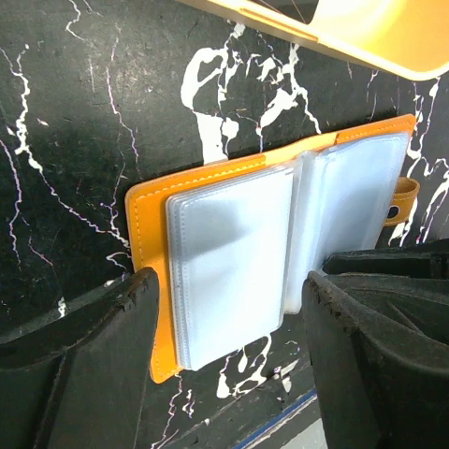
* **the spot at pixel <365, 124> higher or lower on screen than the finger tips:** higher
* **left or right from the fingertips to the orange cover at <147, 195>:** left
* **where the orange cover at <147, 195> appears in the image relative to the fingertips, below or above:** above
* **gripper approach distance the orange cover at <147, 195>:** 15 millimetres
